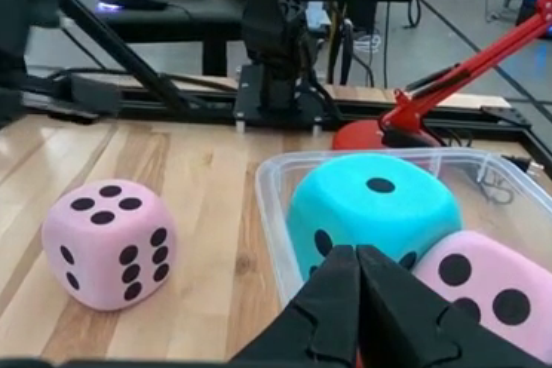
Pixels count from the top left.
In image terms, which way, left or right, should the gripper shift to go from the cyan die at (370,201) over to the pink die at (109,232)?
left
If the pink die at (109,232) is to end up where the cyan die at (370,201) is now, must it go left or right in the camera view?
right
